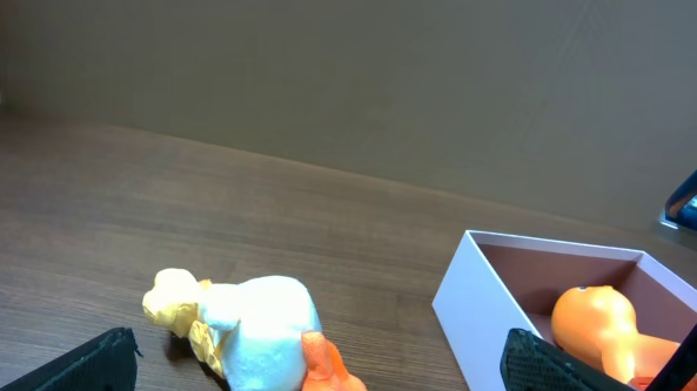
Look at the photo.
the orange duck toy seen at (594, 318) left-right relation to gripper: right
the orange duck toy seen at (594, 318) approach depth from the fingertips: 0.18 metres
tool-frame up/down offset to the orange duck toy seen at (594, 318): 0.15 metres down
